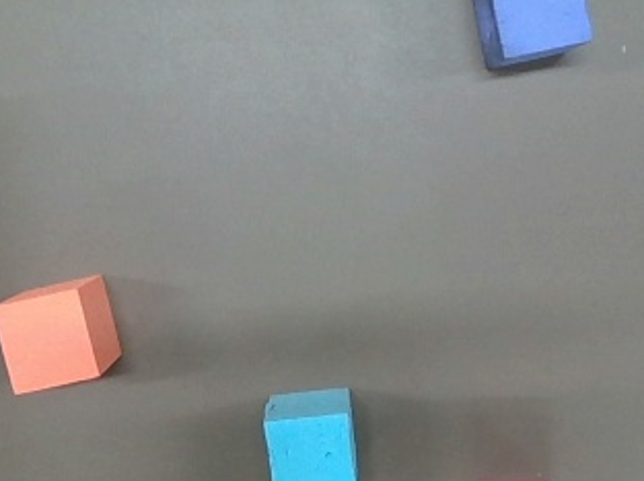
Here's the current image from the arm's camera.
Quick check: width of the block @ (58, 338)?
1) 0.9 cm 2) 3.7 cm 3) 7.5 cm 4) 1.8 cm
3
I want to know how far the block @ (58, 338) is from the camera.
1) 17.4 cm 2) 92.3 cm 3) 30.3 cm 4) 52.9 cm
4
